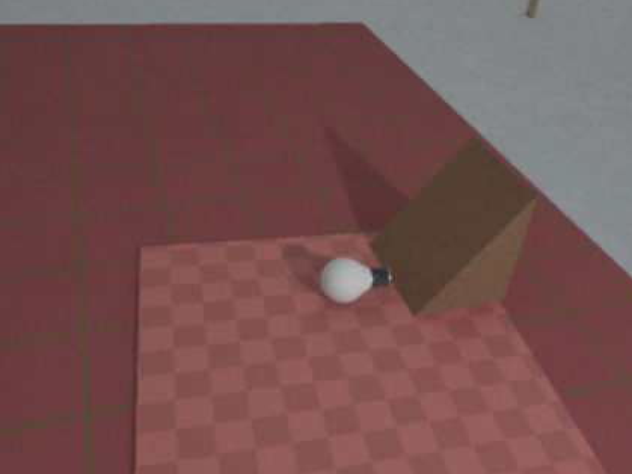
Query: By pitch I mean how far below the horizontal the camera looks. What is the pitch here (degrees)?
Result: 36
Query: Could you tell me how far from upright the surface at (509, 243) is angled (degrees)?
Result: 0
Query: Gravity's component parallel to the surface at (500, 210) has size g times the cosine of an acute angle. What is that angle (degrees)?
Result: 39
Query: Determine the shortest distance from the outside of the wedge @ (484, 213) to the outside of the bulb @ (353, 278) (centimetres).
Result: 1.1
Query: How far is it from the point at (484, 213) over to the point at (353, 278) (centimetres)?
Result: 8.5
